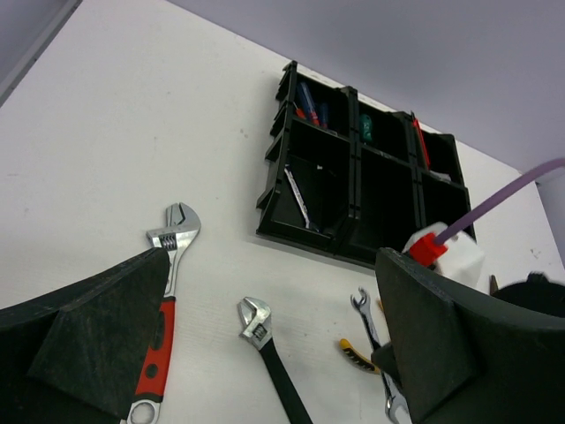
(1) camera to pixel (90, 291) distance pls
Roughly is fine.
Solution: 9cm
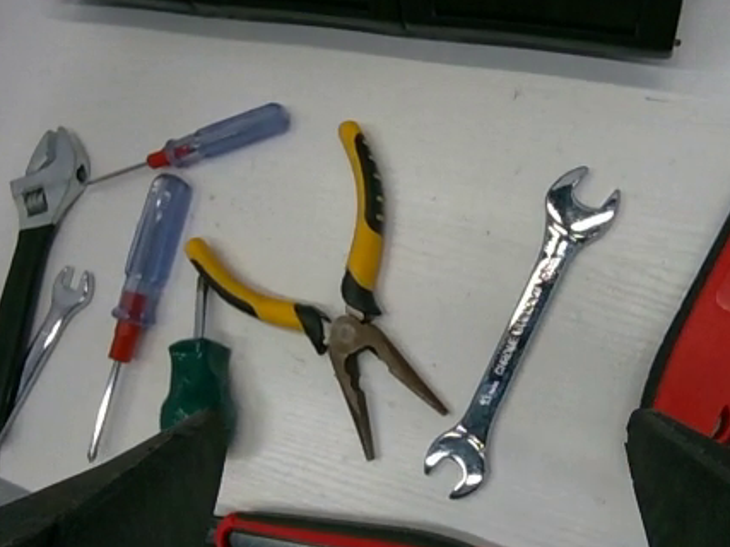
(2) camera to pixel (476, 395) distance pls
Roughly is fine.
Solution: 30cm
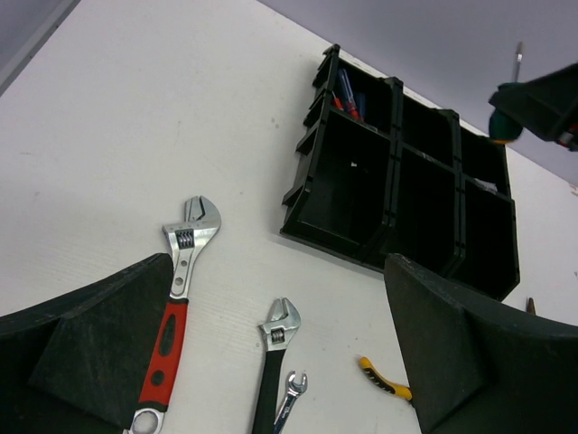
(3) camera to pixel (134, 370) distance pls
Roughly is fine.
Solution: 11cm
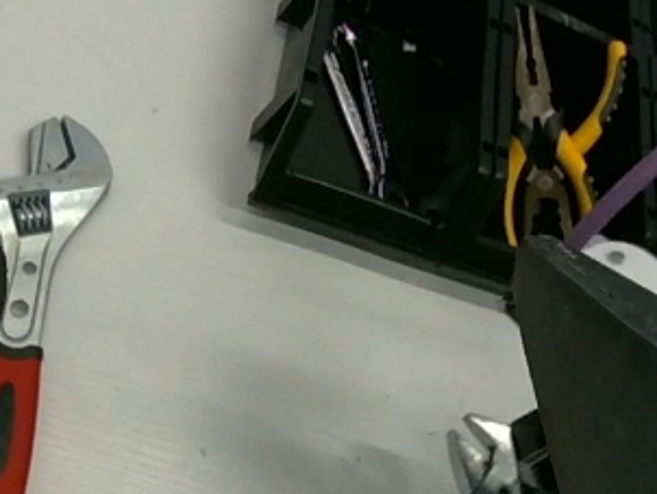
(4) camera to pixel (72, 277) distance pls
Roughly is fine.
Solution: 42cm
